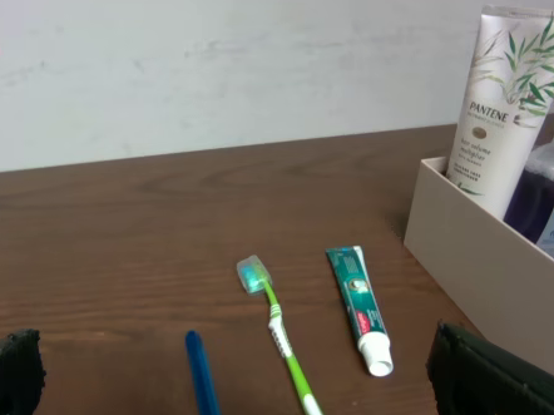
<question>If grasping right here misses the small toothpaste tube at x=345, y=257, should the retry be further to the left or right in the camera view?</question>
<answer>right</answer>
<question>Does nudging the white Pantene tube at x=529, y=38 on its left side, as the camera sees it, move it farther or closer, relative to the small toothpaste tube at x=345, y=257?</question>
<answer>farther</answer>
<question>Would you be wrong to say the white Pantene tube at x=529, y=38 is in neither the centre nor the left of the picture?</question>
<answer>no</answer>
